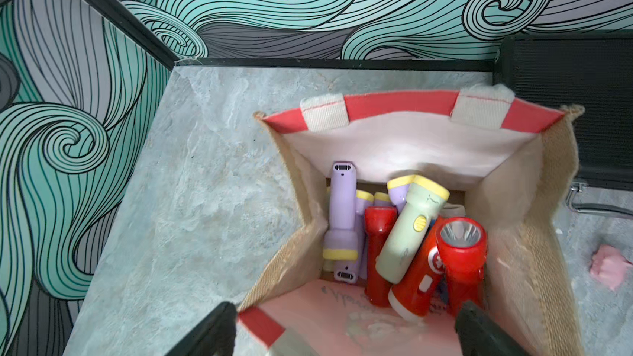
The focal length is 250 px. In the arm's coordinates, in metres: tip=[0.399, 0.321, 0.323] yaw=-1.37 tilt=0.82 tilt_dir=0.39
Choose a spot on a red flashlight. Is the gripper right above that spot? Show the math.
Red flashlight: pixel (461, 238)
Going straight down, the gripper lands at: (377, 282)
Error right in the picture ≈ 0.092 m
Error up in the picture ≈ 0.044 m
Picture right, in the arm's axes = (cos(yaw), sin(yaw)) = (cos(-1.37), sin(-1.37)) = (0.199, -0.980)
Picture up, in the arm's axes = (-sin(yaw), cos(yaw)) = (0.980, 0.199)
Move = error right × picture right + error up × picture up = 0.092 × (0.199, -0.980) + 0.044 × (0.980, 0.199) = (0.061, -0.081) m
Target = tip + move = (0.399, 0.321) + (0.061, -0.081) = (0.460, 0.240) m
Length of the move = √(0.061² + (-0.081)²) = 0.101 m
Lined up (within 0.02 m)? 0.101 ≥ 0.02, so no
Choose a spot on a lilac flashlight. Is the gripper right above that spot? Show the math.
Lilac flashlight: pixel (347, 269)
Going straight down, the gripper lands at: (377, 282)
Error right in the picture ≈ -0.040 m
Error up in the picture ≈ 0.013 m
Picture right, in the arm's axes = (cos(yaw), sin(yaw)) = (cos(-1.37), sin(-1.37)) = (0.199, -0.980)
Picture up, in the arm's axes = (-sin(yaw), cos(yaw)) = (0.980, 0.199)
Move = error right × picture right + error up × picture up = -0.040 × (0.199, -0.980) + 0.013 × (0.980, 0.199) = (0.005, 0.042) m
Target = tip + move = (0.399, 0.321) + (0.005, 0.042) = (0.404, 0.363) m
Length of the move = √(0.005² + 0.042²) = 0.042 m
Lined up (within 0.02 m)? 0.042 ≥ 0.02, so no
